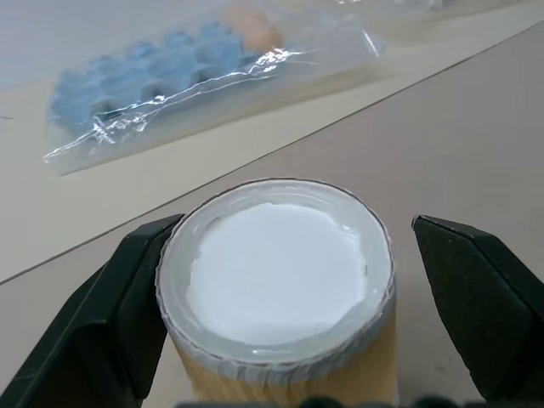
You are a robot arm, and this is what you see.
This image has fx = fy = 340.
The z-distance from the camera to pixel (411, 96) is 280 mm.
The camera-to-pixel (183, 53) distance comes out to 326 mm.
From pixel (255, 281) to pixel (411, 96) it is 264 mm.
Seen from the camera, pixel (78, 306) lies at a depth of 60 mm.
